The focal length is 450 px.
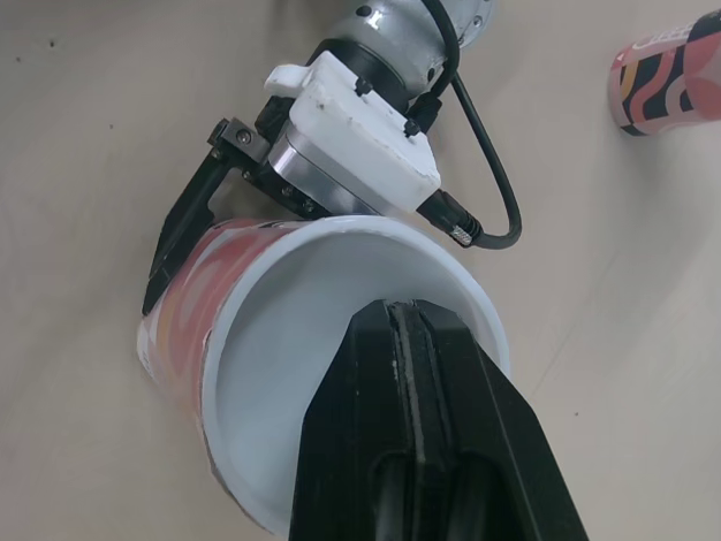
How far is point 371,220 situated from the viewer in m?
0.10

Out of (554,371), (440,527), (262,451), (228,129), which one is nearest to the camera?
(440,527)

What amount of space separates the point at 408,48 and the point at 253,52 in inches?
3.38

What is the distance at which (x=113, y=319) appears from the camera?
7.94 inches

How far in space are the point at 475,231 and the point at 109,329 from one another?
16.5 centimetres

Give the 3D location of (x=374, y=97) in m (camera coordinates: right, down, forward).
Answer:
(0.004, -0.052, 0.136)

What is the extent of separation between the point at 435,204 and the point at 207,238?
82 mm

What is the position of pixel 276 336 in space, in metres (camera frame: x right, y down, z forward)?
(-0.020, 0.016, 0.107)

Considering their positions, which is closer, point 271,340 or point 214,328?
point 214,328

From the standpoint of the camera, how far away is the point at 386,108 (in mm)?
136

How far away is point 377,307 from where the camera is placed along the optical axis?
0.288ft

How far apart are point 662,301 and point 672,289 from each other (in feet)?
0.05

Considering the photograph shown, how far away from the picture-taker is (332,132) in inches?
4.55

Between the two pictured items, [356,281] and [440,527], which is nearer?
[440,527]

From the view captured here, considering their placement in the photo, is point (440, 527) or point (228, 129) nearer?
point (440, 527)

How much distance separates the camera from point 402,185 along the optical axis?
121 mm

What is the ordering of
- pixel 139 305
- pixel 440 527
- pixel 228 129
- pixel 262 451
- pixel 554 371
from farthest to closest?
pixel 554 371 > pixel 139 305 > pixel 228 129 > pixel 262 451 > pixel 440 527

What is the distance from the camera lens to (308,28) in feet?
0.73

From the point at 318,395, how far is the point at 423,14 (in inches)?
6.02

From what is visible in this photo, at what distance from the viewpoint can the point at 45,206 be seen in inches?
7.32

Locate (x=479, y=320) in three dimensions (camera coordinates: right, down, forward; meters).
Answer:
(0.026, 0.011, 0.099)

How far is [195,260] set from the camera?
0.491ft

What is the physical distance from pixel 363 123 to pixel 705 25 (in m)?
0.26
